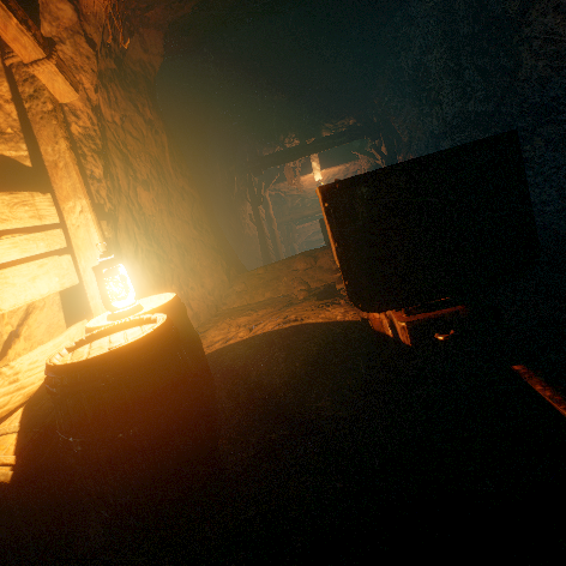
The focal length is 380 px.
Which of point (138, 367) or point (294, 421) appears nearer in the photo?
point (138, 367)

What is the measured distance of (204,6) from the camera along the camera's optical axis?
17.6ft

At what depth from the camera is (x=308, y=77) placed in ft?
28.8

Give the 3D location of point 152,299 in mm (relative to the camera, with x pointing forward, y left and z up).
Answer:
(2759, 952, -112)

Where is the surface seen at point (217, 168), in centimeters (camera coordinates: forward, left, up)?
(991, 175, 305)

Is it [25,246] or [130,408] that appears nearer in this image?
[130,408]

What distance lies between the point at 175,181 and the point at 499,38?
16.7 ft

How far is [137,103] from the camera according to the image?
5.27 meters

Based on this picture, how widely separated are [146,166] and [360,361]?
400 centimetres

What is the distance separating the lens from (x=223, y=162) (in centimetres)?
1022

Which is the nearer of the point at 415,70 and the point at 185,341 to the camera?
the point at 185,341

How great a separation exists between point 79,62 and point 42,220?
6.52 feet

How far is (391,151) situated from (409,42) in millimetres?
3340

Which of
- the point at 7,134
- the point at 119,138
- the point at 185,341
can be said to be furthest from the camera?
the point at 119,138

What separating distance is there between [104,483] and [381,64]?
10.2 metres

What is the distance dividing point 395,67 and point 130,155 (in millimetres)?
7084

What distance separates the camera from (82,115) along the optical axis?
3.69 meters

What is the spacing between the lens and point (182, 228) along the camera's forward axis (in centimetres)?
611

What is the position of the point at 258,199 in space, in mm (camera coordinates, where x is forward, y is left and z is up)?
(11361, 759, 2526)

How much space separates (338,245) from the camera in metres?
2.15

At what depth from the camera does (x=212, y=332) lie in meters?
5.30

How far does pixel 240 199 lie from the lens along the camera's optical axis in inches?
441

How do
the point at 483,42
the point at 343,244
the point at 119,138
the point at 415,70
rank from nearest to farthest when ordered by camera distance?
the point at 343,244 < the point at 119,138 < the point at 483,42 < the point at 415,70
